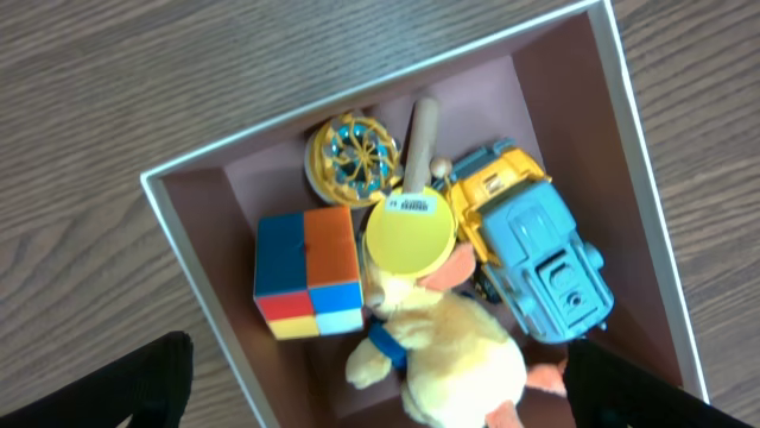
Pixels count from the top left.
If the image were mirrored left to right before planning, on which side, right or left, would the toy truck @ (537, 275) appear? left
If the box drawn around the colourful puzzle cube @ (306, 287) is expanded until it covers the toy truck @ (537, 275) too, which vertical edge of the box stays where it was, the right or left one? left
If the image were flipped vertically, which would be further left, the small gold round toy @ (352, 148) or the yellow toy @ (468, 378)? the small gold round toy
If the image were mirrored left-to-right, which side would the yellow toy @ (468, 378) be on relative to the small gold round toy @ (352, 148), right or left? left
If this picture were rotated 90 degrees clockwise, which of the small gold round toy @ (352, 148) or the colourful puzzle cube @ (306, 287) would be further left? the colourful puzzle cube
